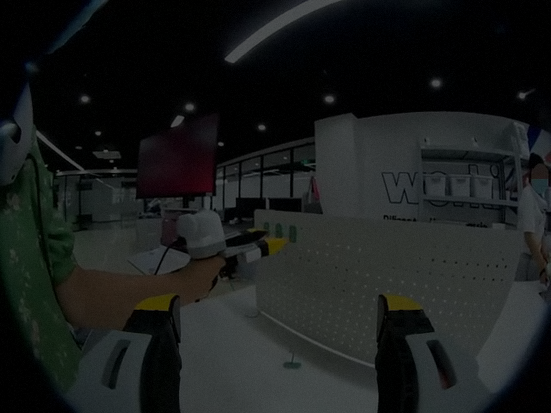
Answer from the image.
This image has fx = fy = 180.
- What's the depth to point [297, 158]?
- 13 feet
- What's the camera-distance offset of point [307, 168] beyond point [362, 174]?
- 4 feet
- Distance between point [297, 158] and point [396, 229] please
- 13 feet
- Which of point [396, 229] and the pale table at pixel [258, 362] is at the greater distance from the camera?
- the pale table at pixel [258, 362]
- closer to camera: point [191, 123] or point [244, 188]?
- point [191, 123]
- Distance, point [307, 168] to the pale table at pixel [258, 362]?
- 13 feet
